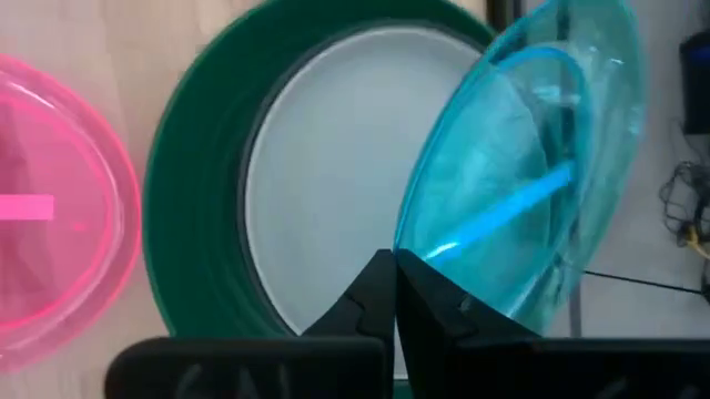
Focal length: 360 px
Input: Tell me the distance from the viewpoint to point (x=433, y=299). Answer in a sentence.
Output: I'd estimate 72 mm.
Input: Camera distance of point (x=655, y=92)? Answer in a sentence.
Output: That's 1783 mm.
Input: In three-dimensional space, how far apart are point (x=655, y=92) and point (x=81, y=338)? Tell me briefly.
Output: Around 2375 mm.
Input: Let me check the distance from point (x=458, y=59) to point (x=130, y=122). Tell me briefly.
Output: Just about 181 mm.
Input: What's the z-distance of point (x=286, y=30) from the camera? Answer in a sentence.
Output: The depth is 169 mm.
